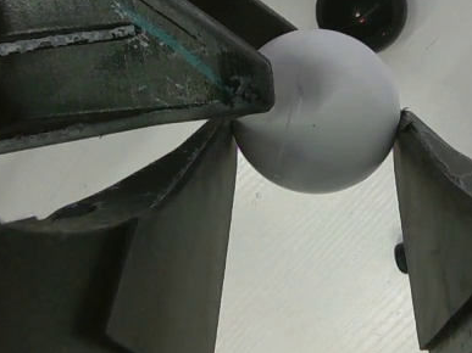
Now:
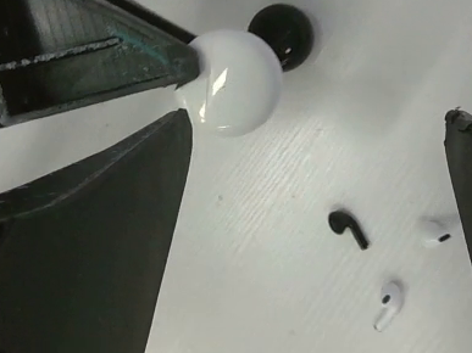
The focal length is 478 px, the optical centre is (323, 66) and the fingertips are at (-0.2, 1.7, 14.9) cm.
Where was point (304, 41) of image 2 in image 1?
[395, 19]
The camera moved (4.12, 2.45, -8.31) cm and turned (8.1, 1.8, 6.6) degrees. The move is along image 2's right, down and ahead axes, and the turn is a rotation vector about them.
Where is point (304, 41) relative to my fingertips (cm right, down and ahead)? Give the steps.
Same point in image 1: (395, 19)
Lens distortion: small
With the camera's turn undone = (395, 19) rotated by (-8.1, -1.8, -6.6) degrees = (377, 80)
Shift in x = 377 - 304 = 73 px
Pixels from centre = 377 - 323 = 54 px
Depth = (focal length × move right - pixels from centre × move ahead) / shift = (478 × 4.12 - 54 × (-8.31)) / 73 = (1969.36 - (-448.74)) / 73 = 2418.1 / 73 = 33.1 cm
Right of the camera = (x - centre x) × depth / focal length = (304 - 323) × 33.1 / 478 = -1.3 cm
Down from the camera = (y - centre y) × depth / focal length = (41 - 66) × 33.1 / 478 = -1.7 cm
From the fingertips = (right, down, depth) - fingertips = (-1.3, -1.7, 33.1) - (-0.2, 1.7, 14.9) = (-1.1, -3.4, 18.2) cm
Between the fingers? no
